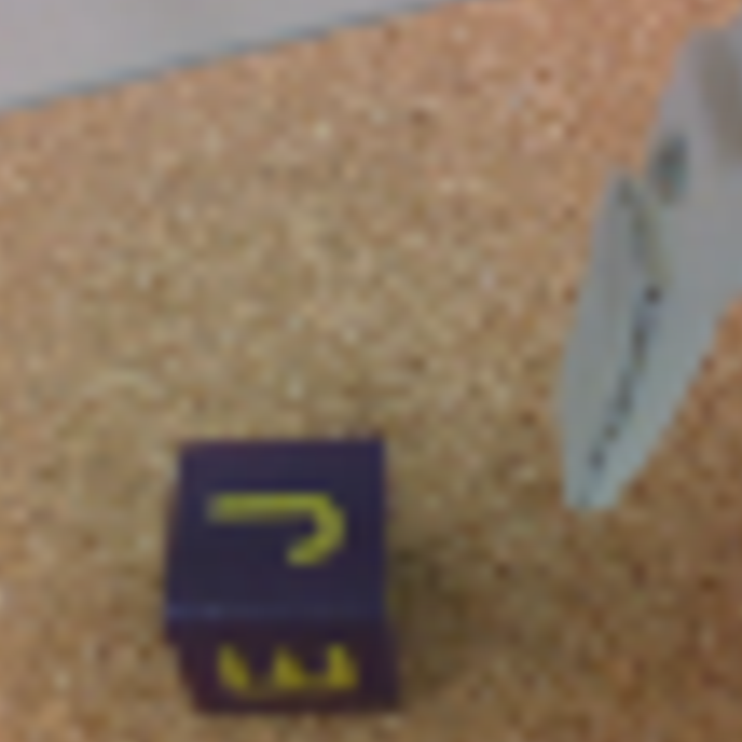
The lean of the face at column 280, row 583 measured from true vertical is 86°.
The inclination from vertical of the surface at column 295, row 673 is 2°.
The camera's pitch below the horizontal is 53°.
